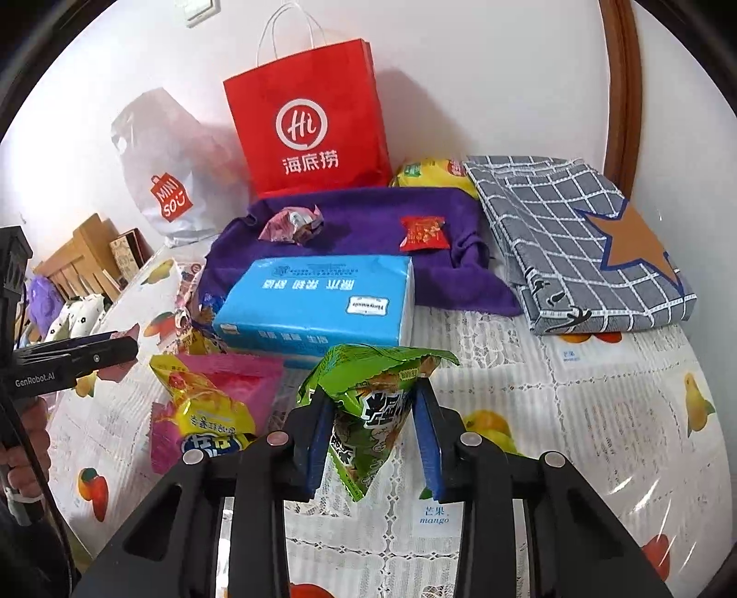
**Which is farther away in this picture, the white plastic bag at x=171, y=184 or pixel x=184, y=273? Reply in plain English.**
Given the white plastic bag at x=171, y=184 and pixel x=184, y=273, the farther one from the lens is the white plastic bag at x=171, y=184.

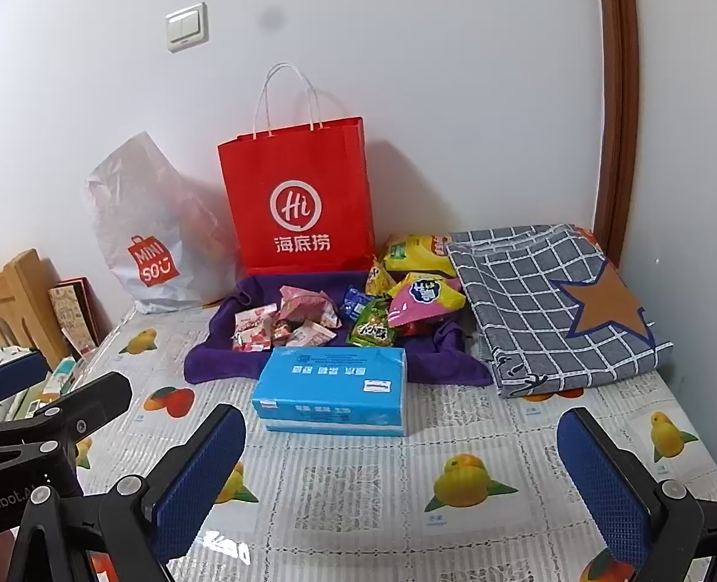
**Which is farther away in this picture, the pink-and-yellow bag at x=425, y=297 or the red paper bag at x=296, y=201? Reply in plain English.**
Given the pink-and-yellow bag at x=425, y=297 and the red paper bag at x=296, y=201, the farther one from the lens is the red paper bag.

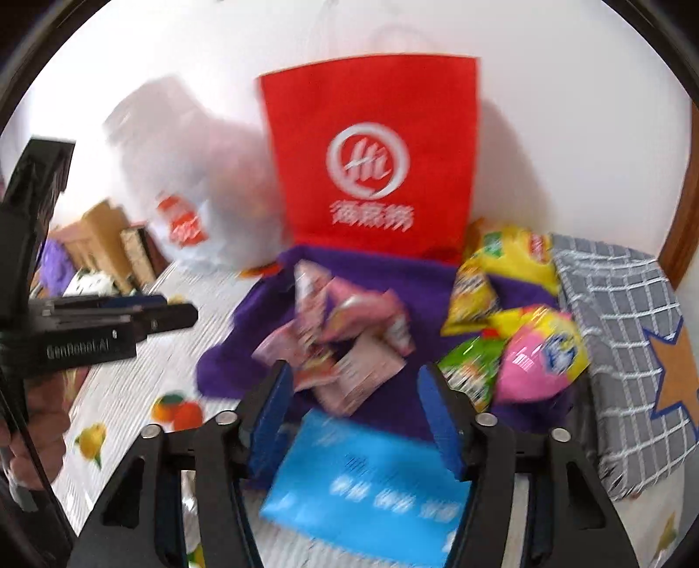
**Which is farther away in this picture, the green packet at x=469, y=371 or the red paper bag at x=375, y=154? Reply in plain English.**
Given the green packet at x=469, y=371 and the red paper bag at x=375, y=154, the farther one from the lens is the red paper bag.

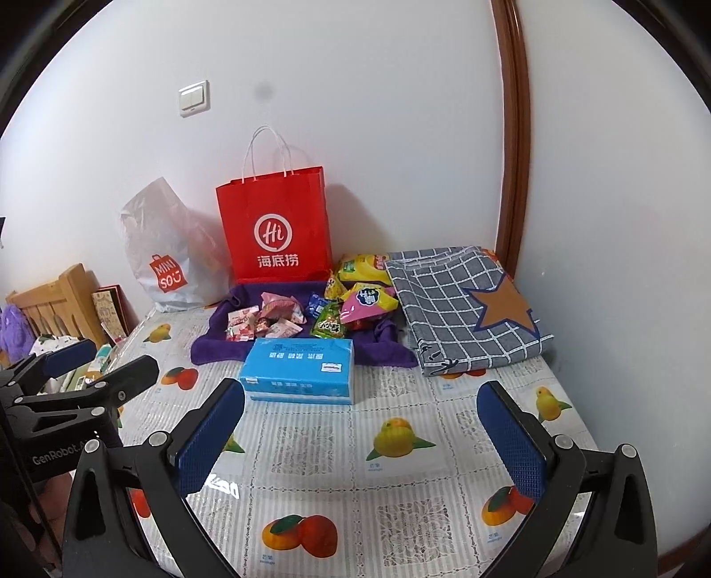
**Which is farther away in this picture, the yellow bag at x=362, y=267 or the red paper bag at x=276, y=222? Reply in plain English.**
Given the yellow bag at x=362, y=267 and the red paper bag at x=276, y=222, the farther one from the lens is the yellow bag.

